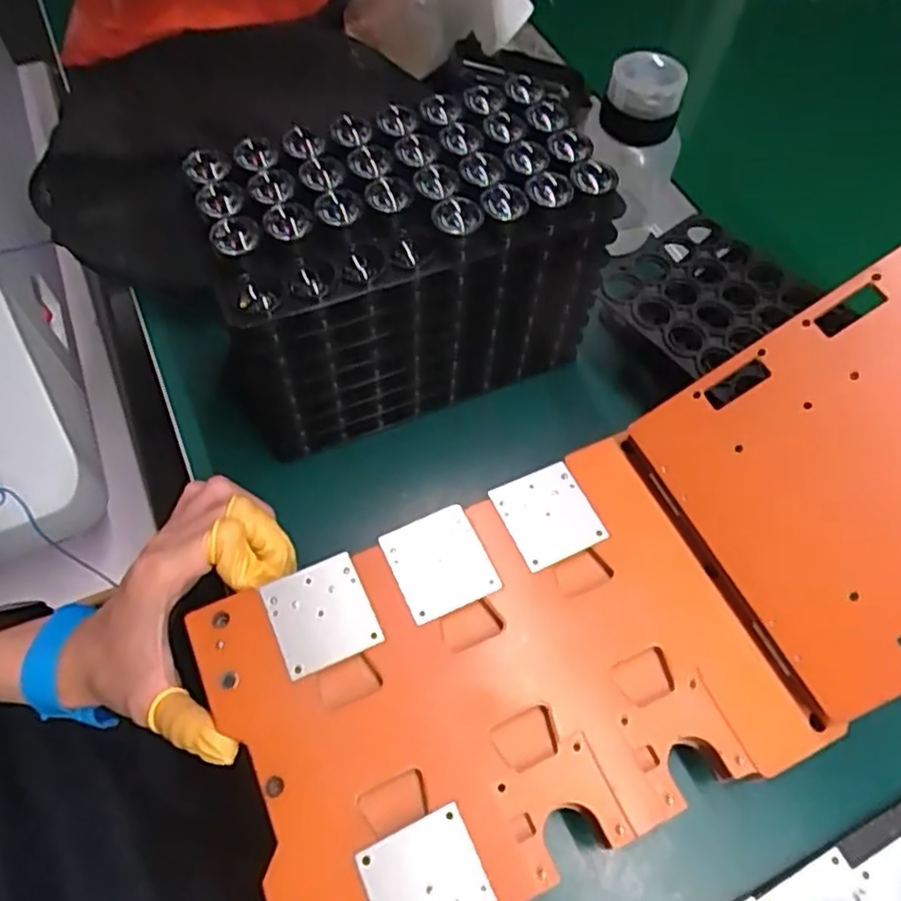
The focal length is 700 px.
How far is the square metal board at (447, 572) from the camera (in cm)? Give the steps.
Edge pixels: (419, 519), (461, 608)
Physical span ≈ 4.7 cm
Span in pixels = √((461 - 419)² + (608 - 519)²) = 98 px
Depth = focal length · physical span / span in pixels = 700 · 4.7 / 98 = 33.6 cm
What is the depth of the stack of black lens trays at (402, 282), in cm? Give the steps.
Edge pixels: (219, 312), (616, 182)
Physical span ≈ 22.2 cm
Span in pixels = √((616 - 219)² + (312 - 182)²) = 418 px
Depth = focal length · physical span / span in pixels = 700 · 22.2 / 418 = 37.2 cm
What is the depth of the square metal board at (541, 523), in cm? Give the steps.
Edge pixels: (526, 475), (571, 556)
Physical span ≈ 4.6 cm
Span in pixels = √((571 - 526)² + (556 - 475)²) = 93 px
Depth = focal length · physical span / span in pixels = 700 · 4.6 / 93 = 34.6 cm
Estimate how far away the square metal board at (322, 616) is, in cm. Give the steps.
Edge pixels: (275, 635), (367, 596)
Physical span ≈ 4.6 cm
Span in pixels = √((367 - 275)² + (635 - 596)²) = 100 px
Depth = focal length · physical span / span in pixels = 700 · 4.6 / 100 = 32.2 cm
